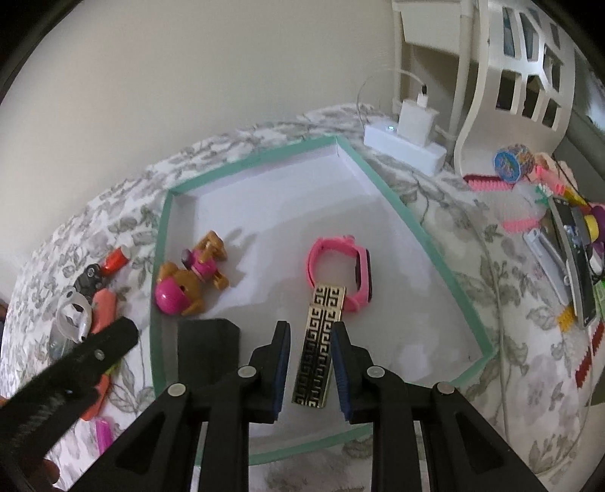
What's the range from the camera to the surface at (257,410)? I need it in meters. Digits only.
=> 0.064
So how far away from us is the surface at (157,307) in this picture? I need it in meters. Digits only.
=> 0.166
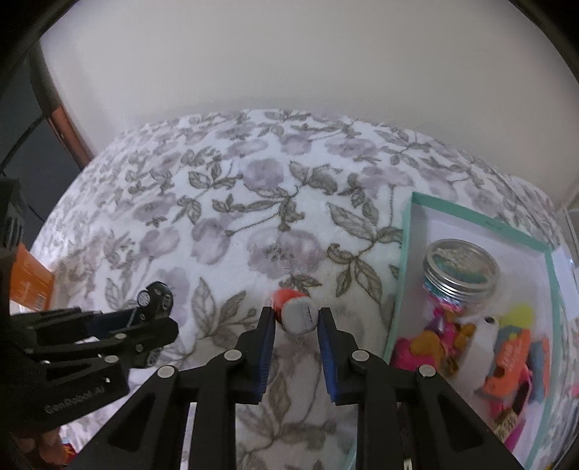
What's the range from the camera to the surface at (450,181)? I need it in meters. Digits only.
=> 0.239
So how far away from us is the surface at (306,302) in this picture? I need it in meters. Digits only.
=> 0.115
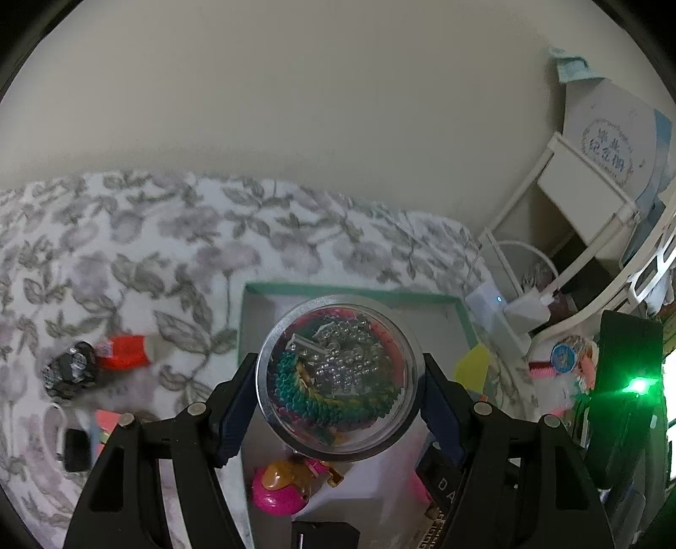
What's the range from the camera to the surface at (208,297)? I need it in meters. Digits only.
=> 0.214
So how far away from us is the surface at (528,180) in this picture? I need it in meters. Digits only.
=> 0.372
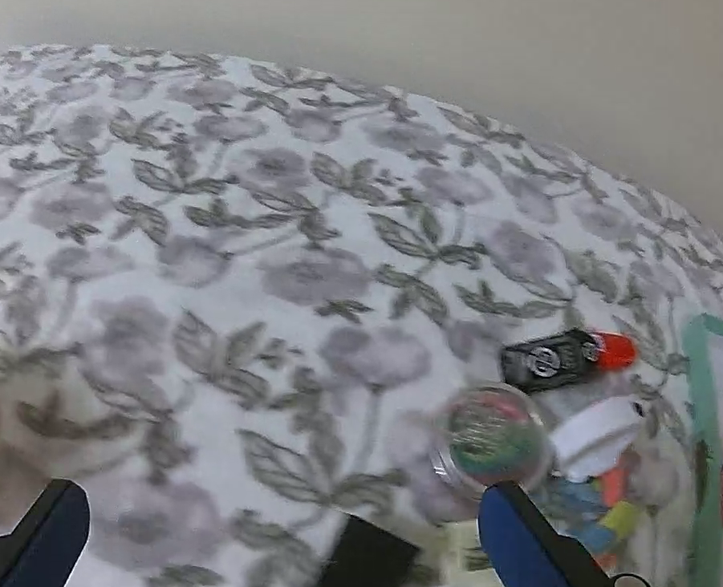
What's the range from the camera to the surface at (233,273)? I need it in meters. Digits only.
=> 0.331
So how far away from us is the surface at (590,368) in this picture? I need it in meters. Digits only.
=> 0.306
